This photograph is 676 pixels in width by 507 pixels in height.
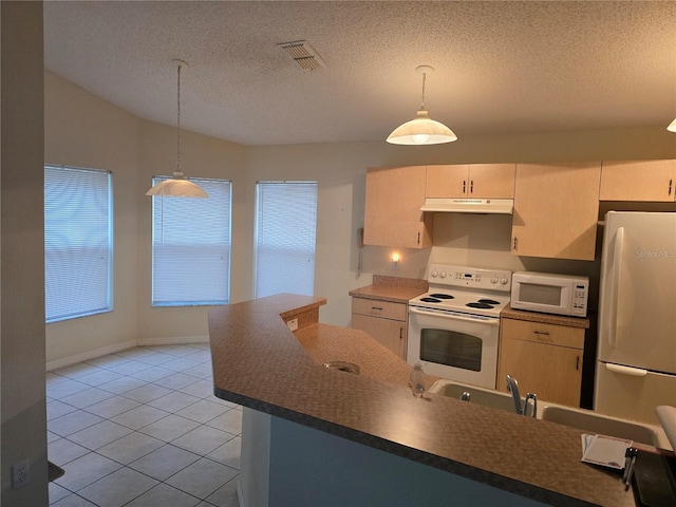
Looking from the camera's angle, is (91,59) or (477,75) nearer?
(477,75)

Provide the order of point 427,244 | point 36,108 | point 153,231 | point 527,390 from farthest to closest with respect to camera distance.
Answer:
1. point 153,231
2. point 427,244
3. point 527,390
4. point 36,108

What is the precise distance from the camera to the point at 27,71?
6.63 feet

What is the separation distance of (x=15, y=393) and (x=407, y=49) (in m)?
2.77

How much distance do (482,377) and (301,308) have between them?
1739mm

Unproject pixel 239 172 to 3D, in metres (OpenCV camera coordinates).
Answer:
(-1.28, -1.05, 5.54)

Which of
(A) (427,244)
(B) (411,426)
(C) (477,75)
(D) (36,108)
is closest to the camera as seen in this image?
(B) (411,426)

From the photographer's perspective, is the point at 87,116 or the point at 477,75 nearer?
the point at 477,75

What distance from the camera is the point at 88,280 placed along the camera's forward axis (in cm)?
460

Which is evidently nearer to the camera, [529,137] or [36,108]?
[36,108]

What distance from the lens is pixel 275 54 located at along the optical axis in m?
2.85

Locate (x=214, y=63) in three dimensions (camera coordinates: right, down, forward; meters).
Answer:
(-0.90, -1.39, 3.14)

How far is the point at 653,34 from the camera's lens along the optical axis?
2.16 m

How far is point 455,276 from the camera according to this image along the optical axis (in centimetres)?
421

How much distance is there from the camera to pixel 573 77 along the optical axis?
8.98 feet

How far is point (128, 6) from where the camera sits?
2.52 m

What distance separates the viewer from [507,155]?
4066mm

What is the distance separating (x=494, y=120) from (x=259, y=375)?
3.18 m

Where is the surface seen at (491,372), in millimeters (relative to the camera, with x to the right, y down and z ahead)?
(1261, 975, 3514)

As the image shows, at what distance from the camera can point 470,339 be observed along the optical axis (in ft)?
11.8

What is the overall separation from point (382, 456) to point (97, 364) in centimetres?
425

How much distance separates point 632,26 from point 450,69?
98 cm

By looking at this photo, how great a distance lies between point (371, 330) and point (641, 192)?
95.8 inches
